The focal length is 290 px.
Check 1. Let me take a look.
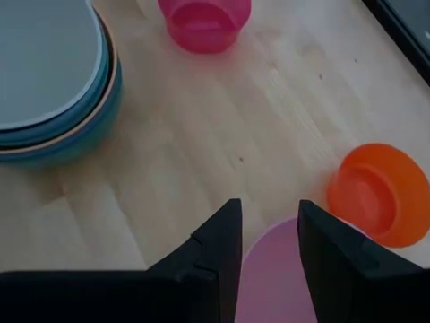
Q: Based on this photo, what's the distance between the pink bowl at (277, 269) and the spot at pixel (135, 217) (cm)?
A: 15.7 cm
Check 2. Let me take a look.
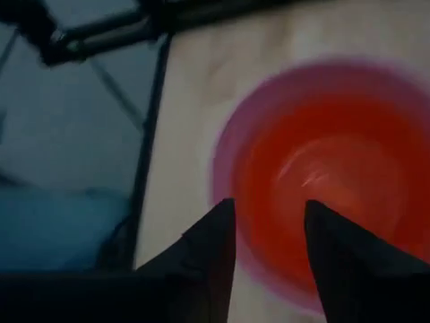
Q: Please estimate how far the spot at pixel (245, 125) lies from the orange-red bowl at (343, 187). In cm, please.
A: 8.7 cm
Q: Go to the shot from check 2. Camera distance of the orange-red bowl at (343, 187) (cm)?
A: 20.9 cm
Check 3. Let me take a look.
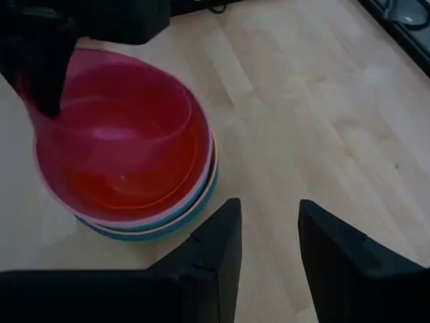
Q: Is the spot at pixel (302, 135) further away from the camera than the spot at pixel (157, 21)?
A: yep
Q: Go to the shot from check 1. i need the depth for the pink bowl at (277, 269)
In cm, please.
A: 29.6 cm
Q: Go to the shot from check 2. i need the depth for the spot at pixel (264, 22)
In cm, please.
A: 45.6 cm
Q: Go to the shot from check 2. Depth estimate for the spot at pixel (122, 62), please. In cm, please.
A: 55.8 cm
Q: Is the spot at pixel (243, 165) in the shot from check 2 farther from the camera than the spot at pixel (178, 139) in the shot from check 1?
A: nope
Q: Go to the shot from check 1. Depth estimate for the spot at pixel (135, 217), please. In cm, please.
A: 31.4 cm
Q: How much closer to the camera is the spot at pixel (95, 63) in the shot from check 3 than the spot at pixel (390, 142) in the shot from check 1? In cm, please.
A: 10.2 cm
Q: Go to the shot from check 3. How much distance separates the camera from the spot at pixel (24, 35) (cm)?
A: 18.5 cm
